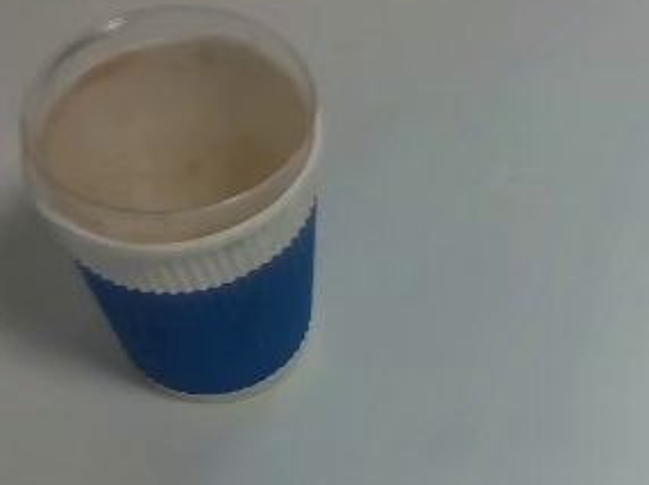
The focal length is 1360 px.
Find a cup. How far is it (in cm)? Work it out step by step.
Pixel: (173, 125)
Edges: (171, 7), (171, 390)
Apparent size = 390 - 7 = 383 px
True size ≈ 10.6 cm
Depth = focal length · true size / apparent size = 1360 · 10.6 / 383 = 37.6 cm
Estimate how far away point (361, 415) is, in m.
0.395
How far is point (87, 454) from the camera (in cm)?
38.3
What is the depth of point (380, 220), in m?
0.442
